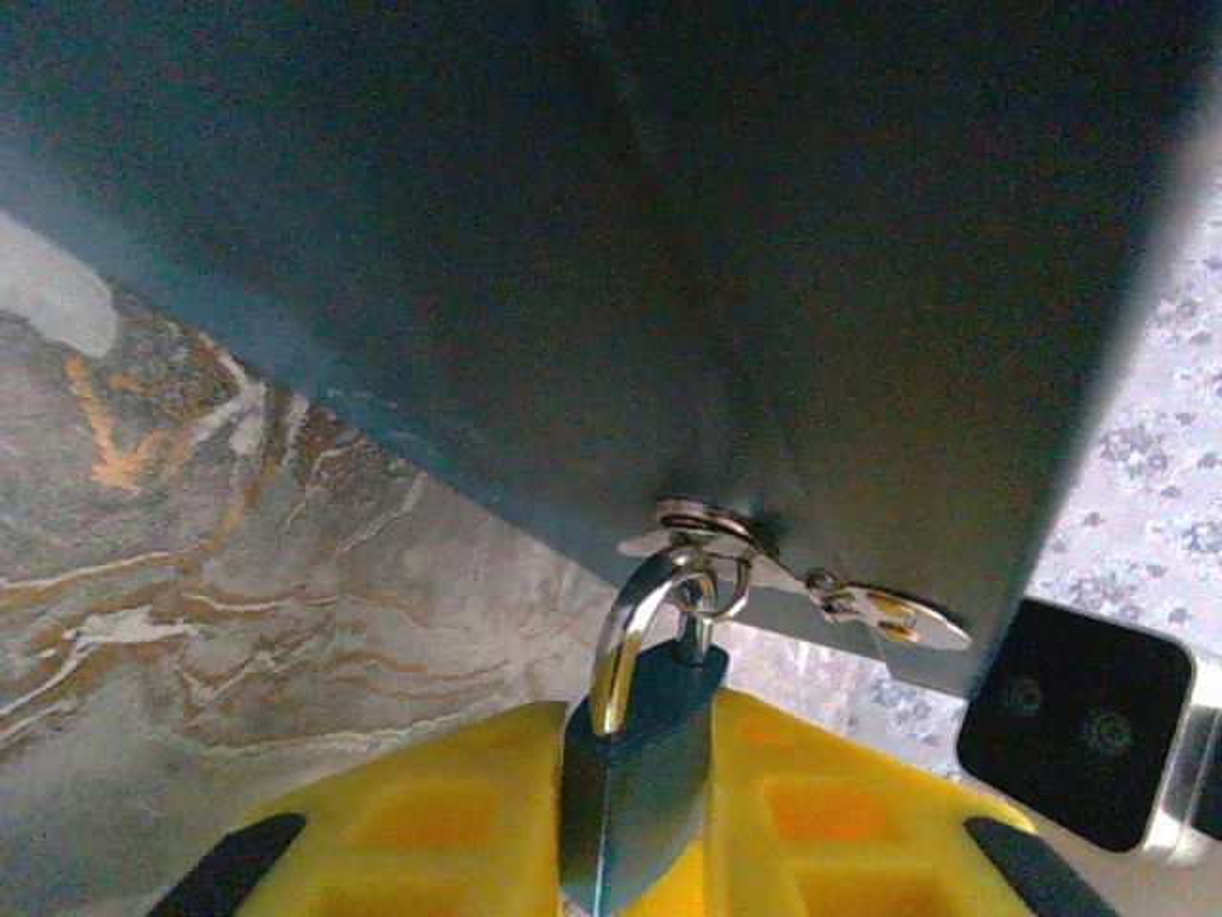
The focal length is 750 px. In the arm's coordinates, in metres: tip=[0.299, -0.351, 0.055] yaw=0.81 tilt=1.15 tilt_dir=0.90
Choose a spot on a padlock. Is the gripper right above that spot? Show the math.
Padlock: pixel (640, 774)
Going straight down, the gripper lands at: (385, 659)
Error right in the picture ≈ -0.013 m, ignoring height (the point only appears right of the landing spot because of the viewpoint)
Error up in the picture ≈ 0.009 m, ignoring height (the point only appears below the landing spot because of the viewpoint)
Picture right, in the arm's axes = (cos(yaw), sin(yaw)) = (cos(0.81), sin(0.81)) = (0.689, 0.724)
Picture up, in the arm's axes = (-sin(yaw), cos(yaw)) = (-0.724, 0.689)
Move = error right · picture right + error up · picture up = -0.013 · (0.689, 0.724) + 0.009 · (-0.724, 0.689) = (-0.015, -0.003) m
New position = tip + move = (0.299, -0.351) + (-0.015, -0.003) = (0.284, -0.354) m
Distance to move = √((-0.015)² + (-0.003)²) = 0.015 m
Lined up (within 0.02 m)? 0.015 < 0.02, so yes
